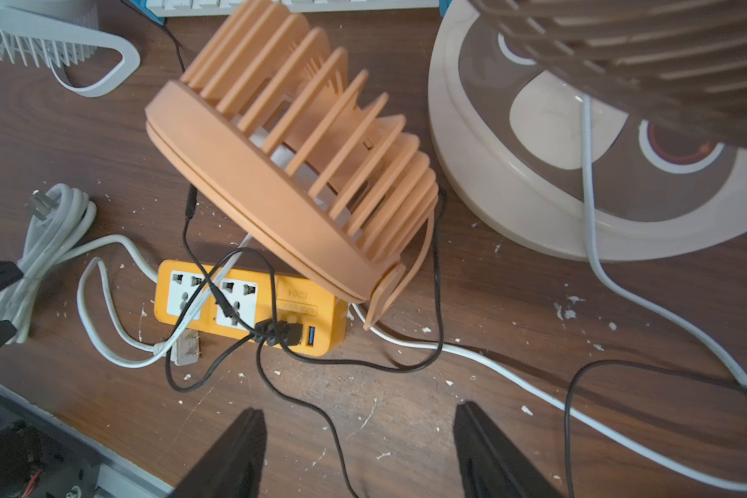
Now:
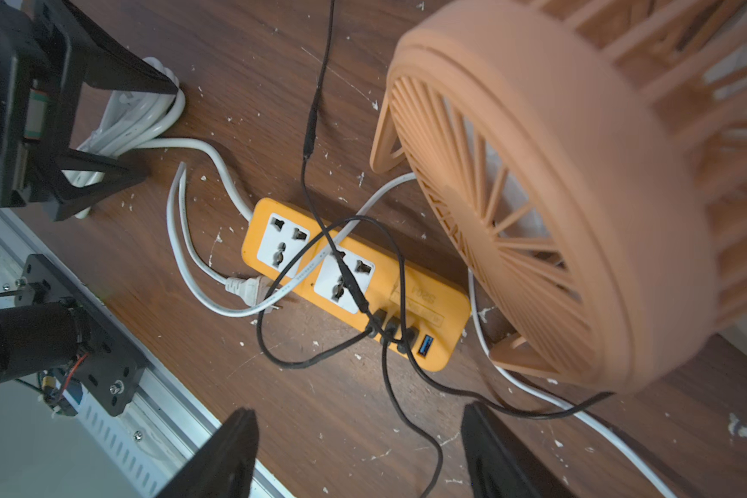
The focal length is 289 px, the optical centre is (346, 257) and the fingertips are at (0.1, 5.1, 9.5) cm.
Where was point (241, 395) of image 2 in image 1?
[190, 452]
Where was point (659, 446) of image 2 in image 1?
[519, 352]
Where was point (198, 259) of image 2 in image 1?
[128, 338]
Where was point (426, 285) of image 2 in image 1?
[297, 285]
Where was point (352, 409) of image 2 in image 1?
[285, 424]
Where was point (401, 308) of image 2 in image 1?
[273, 310]
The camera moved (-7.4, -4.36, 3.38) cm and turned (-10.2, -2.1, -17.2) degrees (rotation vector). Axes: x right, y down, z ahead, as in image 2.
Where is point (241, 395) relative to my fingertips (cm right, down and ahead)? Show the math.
In image 1: (190, 452)
Lens distortion: small
Without the rotation = (190, 452) rotated by (10.2, 2.1, 17.2) degrees = (177, 336)
Parallax in x = 177 - 241 = -64 px
Pixels from centre = 177 - 346 = -169 px
Depth = (focal length × move right - pixels from centre × move ahead) / parallax = (289 × (-7.4) - (-169) × 3.38) / (-64) = (-2138.6 - (-571.22)) / (-64) = -1567.38 / (-64) = 24.5 cm
Right of the camera ≈ -8.9 cm
Down from the camera ≈ 10.9 cm
From the fingertips = (right, down, depth) - fingertips = (-8.9, 10.9, 24.5) - (0.1, 5.1, 9.5) = (-9.0, 5.8, 15.0) cm
Between the fingers? no
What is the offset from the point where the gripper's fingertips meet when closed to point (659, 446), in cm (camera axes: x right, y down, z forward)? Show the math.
In image 1: (519, 352)
Lens distortion: small
Without the rotation = (519, 352) rotated by (10.2, 2.1, 17.2) degrees = (496, 346)
Parallax in x = 496 - 659 = -163 px
Pixels from centre = 496 - 346 = 150 px
Depth = (focal length × move right - pixels from centre × move ahead) / parallax = (289 × (-7.4) - 150 × 3.38) / (-163) = (-2138.6 - 507) / (-163) = -2645.6 / (-163) = 16.2 cm
Right of the camera ≈ 17.6 cm
Down from the camera ≈ 9.9 cm
From the fingertips = (right, down, depth) - fingertips = (17.6, 9.9, 16.2) - (0.1, 5.1, 9.5) = (17.5, 4.8, 6.7) cm
Between the fingers? no
